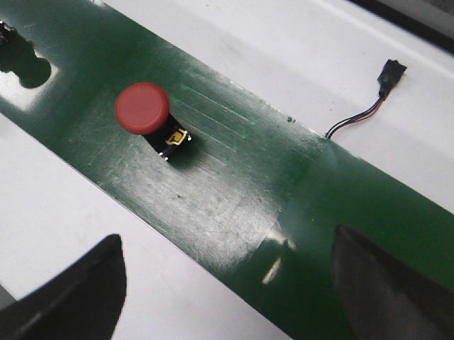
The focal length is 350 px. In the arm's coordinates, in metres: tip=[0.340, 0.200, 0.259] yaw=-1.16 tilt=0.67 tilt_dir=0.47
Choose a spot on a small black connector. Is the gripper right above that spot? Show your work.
Small black connector: pixel (393, 71)
Where the gripper would land: (242, 267)
Offset right in the image ≈ 0.158 m
Offset up in the image ≈ 0.190 m
Image right, in the arm's axes = (cos(yaw), sin(yaw)) = (cos(-1.16), sin(-1.16)) = (0.399, -0.917)
Image up, in the arm's axes = (-sin(yaw), cos(yaw)) = (0.917, 0.399)
Move = offset right × image right + offset up × image up = 0.158 × (0.399, -0.917) + 0.190 × (0.917, 0.399) = (0.237, -0.069) m
Goal = tip + move = (0.340, 0.200) + (0.237, -0.069) = (0.577, 0.131) m
Length of the move = √(0.237² + (-0.069)²) = 0.247 m
Lined up (within 0.02 m)? 0.247 ≥ 0.02, so no
